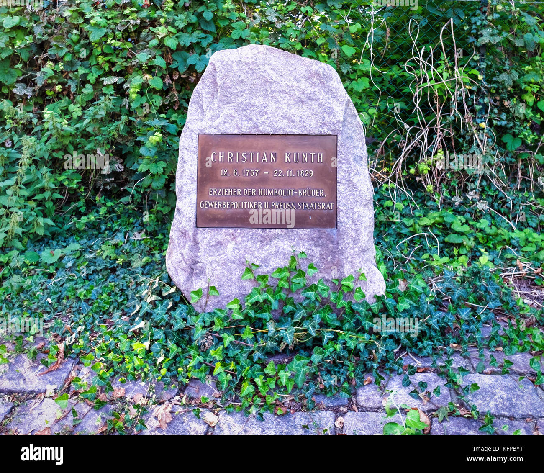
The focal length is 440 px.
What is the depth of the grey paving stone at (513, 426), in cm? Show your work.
Endpoints: (493, 425), (534, 427)
Real size: about 22.0 cm
Size in the image = sqrt((534 - 493)^2 + (427 - 425)^2) = 41 px
Depth = focal length * real size / size in the image = 440 * 22.0 / 41 = 236.1 cm
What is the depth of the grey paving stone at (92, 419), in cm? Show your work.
Endpoints: (73, 433), (111, 405)
Real size: about 27.2 cm
Size in the image = sqrt((111 - 73)^2 + (433 - 405)^2) = 47 px
Depth = focal length * real size / size in the image = 440 * 27.2 / 47 = 254.6 cm
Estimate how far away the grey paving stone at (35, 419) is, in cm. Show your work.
Endpoints: (6, 428), (71, 403)
Real size: about 40.3 cm
Size in the image = sqrt((71 - 6)^2 + (428 - 403)^2) = 70 px
Depth = focal length * real size / size in the image = 440 * 40.3 / 70 = 253.3 cm
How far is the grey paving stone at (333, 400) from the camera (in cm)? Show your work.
Endpoints: (313, 399), (349, 401)
Real size: about 21.2 cm
Size in the image = sqrt((349 - 313)^2 + (401 - 399)^2) = 36 px
Depth = focal length * real size / size in the image = 440 * 21.2 / 36 = 259.1 cm
